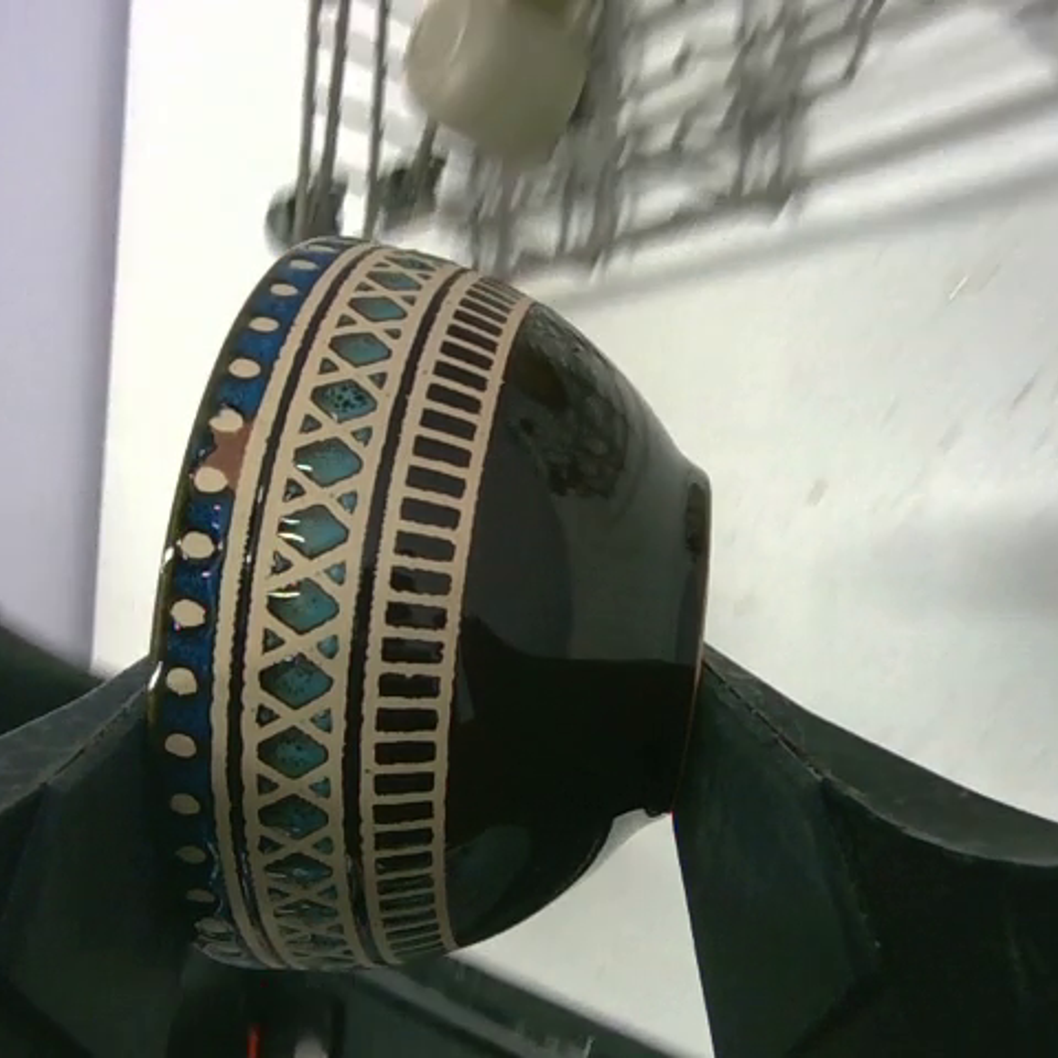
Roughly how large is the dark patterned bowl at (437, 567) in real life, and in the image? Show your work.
Physical size ≈ 8.6 cm
Opposite edges: (377, 963), (483, 277)
Apparent size = √((483 − 377)² + (963 − 277)²) = 694 px
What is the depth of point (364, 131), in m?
0.526
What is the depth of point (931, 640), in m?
0.276
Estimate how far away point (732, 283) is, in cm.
33.7
